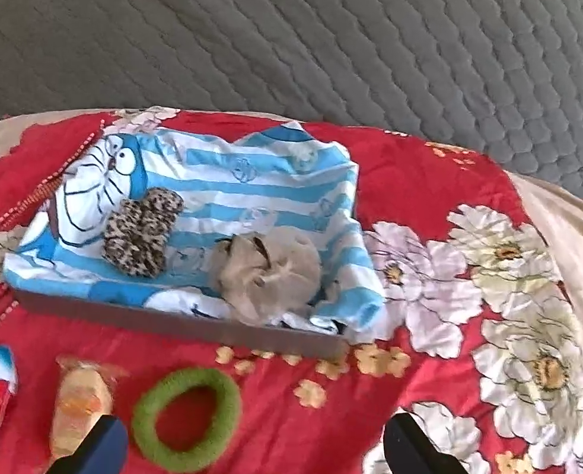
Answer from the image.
> Can the camera see the beige scrunchie right now? Reply YES or NO.
YES.
> red flowered bedspread visible? Reply YES or NO.
YES.
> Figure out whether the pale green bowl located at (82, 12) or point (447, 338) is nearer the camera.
No pale green bowl in view, so I can't say.
> Find a blue striped cloth and give the pixel.
(250, 183)
